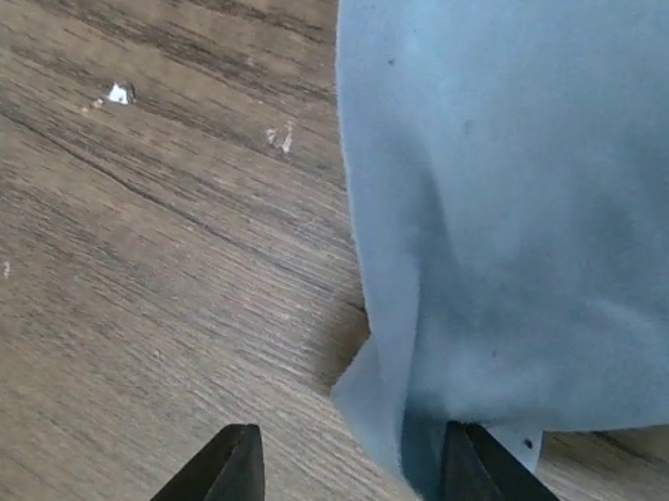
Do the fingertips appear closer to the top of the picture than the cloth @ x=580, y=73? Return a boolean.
False

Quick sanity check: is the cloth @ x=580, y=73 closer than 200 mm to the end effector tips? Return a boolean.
True

